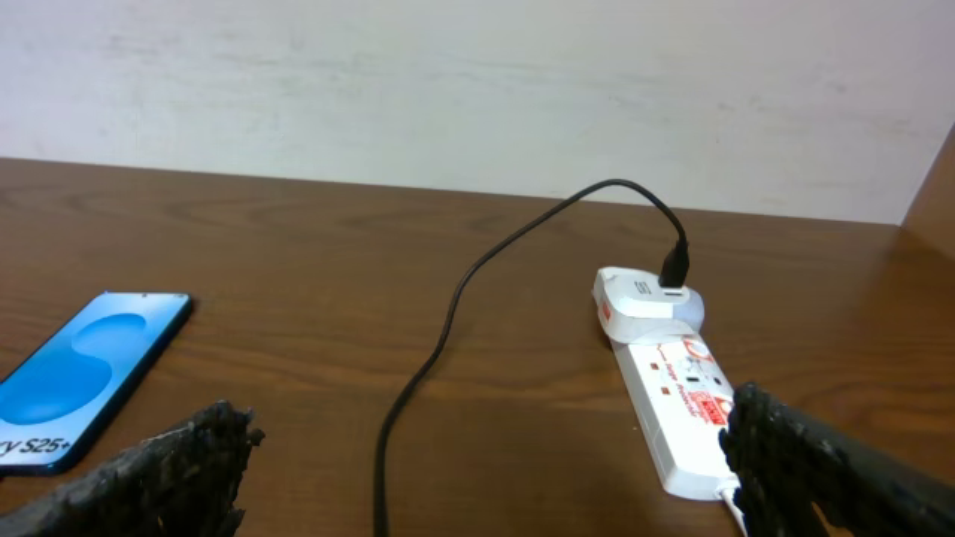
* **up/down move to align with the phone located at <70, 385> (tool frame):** down by 11.8 cm
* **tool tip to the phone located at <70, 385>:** 32.1 cm
